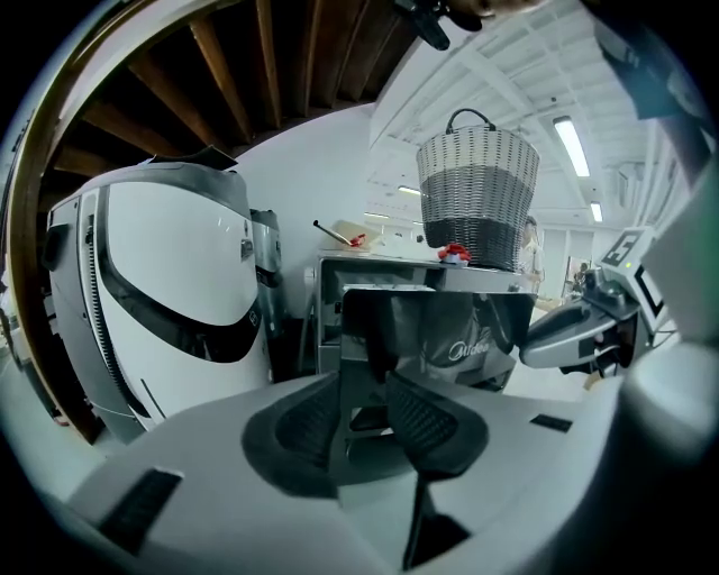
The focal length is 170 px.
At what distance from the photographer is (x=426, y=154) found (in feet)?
1.513

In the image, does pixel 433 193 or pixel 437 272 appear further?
pixel 433 193

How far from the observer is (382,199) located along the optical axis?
4088mm

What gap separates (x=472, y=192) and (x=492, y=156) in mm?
123

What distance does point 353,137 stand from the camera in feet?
4.525

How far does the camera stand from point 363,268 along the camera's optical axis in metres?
0.247

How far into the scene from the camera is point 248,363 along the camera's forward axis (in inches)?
16.10

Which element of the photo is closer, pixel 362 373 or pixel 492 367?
pixel 362 373

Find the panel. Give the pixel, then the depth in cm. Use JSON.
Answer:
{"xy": [383, 327], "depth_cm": 10.2}

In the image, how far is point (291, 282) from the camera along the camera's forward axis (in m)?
1.601

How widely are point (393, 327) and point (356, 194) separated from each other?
5.834ft

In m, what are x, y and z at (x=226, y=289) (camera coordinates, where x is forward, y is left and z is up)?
(0.341, 0.314, -0.004)

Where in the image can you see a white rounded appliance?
(170, 293)

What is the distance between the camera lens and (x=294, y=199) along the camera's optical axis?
55.02 inches

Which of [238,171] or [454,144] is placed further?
[238,171]

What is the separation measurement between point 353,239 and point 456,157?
79.7 centimetres

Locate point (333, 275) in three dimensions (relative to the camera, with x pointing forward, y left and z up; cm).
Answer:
(23.7, 3.7, 1.7)

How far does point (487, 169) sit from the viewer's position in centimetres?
34.2

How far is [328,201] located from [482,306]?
167.7cm
